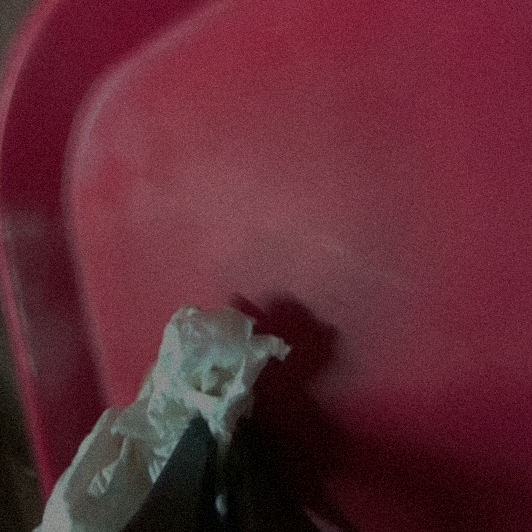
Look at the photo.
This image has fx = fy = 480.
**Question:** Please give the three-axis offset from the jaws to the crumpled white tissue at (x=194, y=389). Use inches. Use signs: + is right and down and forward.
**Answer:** -0.2, -0.7, -0.2

